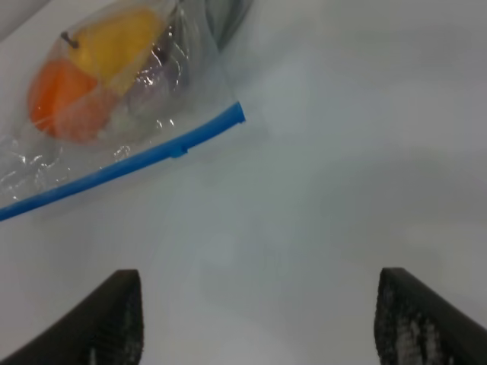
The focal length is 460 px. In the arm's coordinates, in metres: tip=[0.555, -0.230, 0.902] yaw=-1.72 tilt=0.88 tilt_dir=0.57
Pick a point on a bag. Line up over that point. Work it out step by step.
Bag: pixel (154, 79)
Where the gripper would land: (431, 293)
Gap right in the picture ≈ -0.193 m
Gap up in the picture ≈ 0.167 m
Picture right, in the arm's axes = (cos(yaw), sin(yaw)) = (cos(-1.72), sin(-1.72)) = (-0.149, -0.989)
Picture up, in the arm's axes = (-sin(yaw), cos(yaw)) = (0.989, -0.149)
Move = gap right * picture right + gap up * picture up = -0.193 * (-0.149, -0.989) + 0.167 * (0.989, -0.149) = (0.194, 0.166) m
New position = tip + move = (0.555, -0.230) + (0.194, 0.166) = (0.749, -0.064) m
Distance to move = sqrt(0.194^2 + 0.166^2) = 0.255 m
Lined up to begin with (within 0.02 m)? 0.255 >= 0.02, so no
